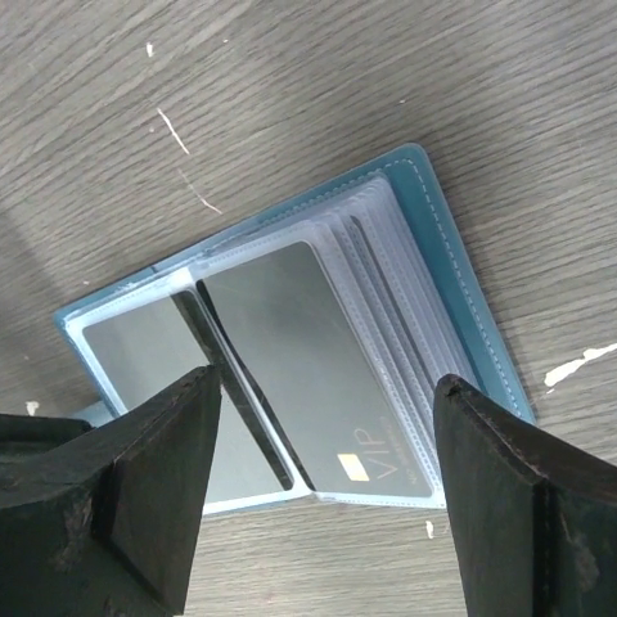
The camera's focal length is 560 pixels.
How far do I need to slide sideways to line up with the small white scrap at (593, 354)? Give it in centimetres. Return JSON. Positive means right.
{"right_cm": 8.1}

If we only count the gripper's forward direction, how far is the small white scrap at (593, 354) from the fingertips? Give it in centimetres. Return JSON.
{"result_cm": 1.7}

